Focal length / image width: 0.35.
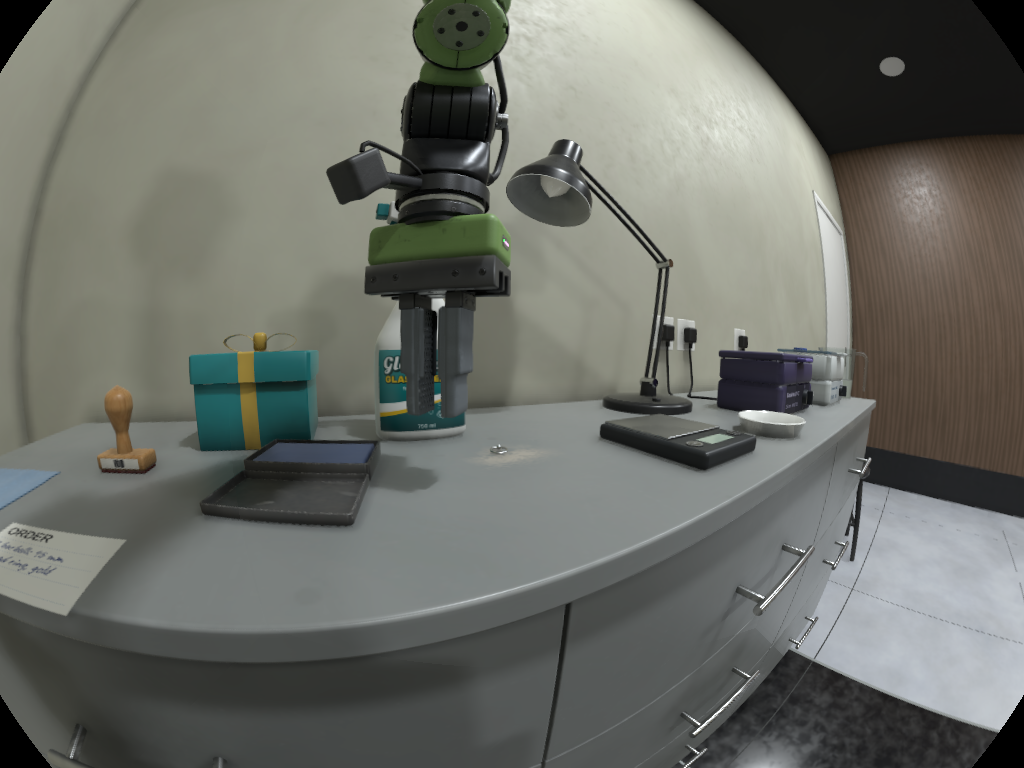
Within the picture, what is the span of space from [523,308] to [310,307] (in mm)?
367

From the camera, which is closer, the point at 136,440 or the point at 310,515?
the point at 310,515

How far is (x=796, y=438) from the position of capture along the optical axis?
14.42 inches

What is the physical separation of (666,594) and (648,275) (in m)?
0.74

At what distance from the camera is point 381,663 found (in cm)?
12.4

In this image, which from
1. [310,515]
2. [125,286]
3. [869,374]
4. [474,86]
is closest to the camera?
[310,515]

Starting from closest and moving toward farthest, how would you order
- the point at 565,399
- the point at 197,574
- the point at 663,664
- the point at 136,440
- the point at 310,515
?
1. the point at 197,574
2. the point at 310,515
3. the point at 663,664
4. the point at 136,440
5. the point at 565,399

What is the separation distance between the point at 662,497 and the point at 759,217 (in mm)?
1406

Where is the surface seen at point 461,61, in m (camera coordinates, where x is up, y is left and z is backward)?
(0.220, 0.034, -0.175)

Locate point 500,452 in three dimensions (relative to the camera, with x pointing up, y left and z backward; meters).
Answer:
(-0.066, 0.011, -0.342)

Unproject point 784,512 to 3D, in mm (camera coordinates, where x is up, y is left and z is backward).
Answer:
(-150, -318, -319)

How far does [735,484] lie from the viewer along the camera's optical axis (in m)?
0.24

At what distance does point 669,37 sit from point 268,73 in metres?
1.35

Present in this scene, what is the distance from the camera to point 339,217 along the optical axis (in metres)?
0.48

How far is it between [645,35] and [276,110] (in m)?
1.17

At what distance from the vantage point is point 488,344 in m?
0.62

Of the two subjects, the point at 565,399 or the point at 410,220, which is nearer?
the point at 410,220

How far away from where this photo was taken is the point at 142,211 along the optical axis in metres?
0.31

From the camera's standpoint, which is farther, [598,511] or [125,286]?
[125,286]

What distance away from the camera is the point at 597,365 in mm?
737

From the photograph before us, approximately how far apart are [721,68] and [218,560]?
6.712ft

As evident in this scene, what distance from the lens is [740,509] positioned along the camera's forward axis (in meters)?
0.23

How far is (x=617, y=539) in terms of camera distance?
180 millimetres
